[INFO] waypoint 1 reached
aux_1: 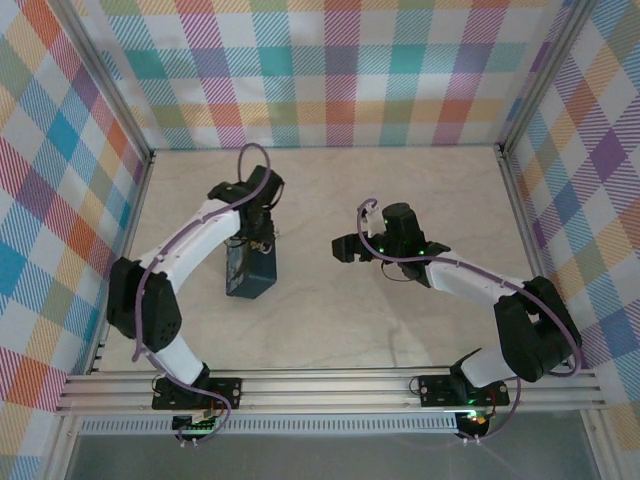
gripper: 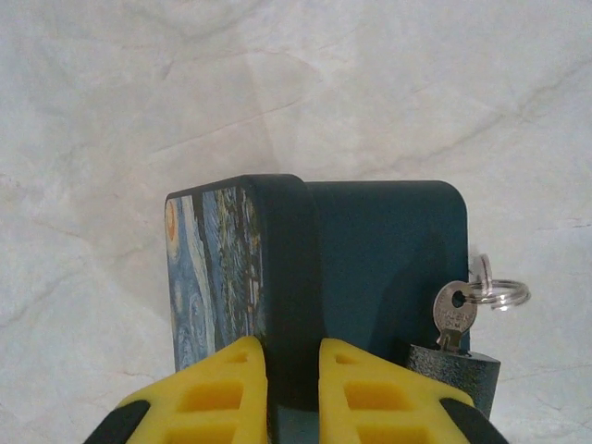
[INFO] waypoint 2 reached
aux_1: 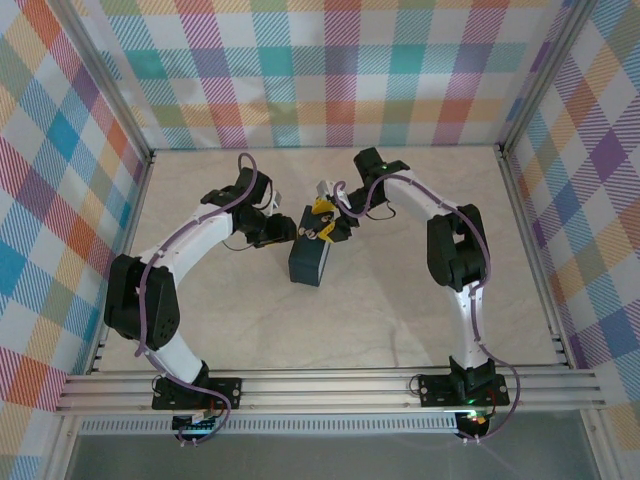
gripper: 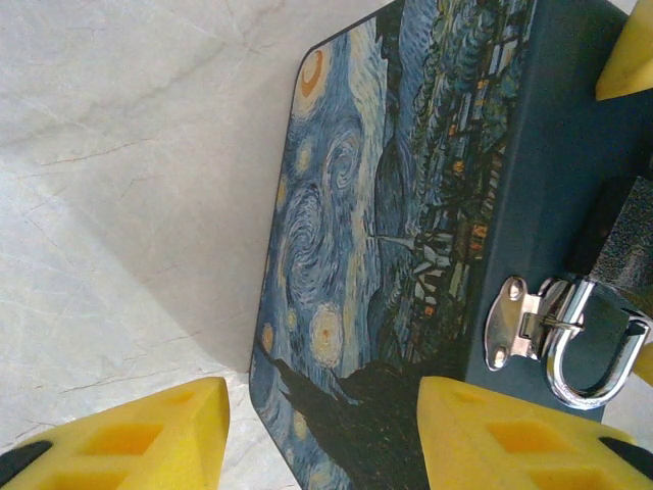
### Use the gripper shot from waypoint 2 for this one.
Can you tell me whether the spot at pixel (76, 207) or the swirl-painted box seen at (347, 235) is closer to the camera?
The swirl-painted box seen at (347, 235).

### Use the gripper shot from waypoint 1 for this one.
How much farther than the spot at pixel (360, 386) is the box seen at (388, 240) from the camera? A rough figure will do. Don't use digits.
Three centimetres.

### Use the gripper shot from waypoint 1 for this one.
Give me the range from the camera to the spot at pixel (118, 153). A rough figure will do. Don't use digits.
Twenty-four centimetres.

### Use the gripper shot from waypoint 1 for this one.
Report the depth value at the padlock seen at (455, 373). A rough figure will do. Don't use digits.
Ten centimetres.

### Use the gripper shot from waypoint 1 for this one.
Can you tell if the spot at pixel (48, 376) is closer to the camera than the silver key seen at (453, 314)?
No.

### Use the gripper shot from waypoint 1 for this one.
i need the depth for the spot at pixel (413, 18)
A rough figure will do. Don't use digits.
Twenty-one centimetres.

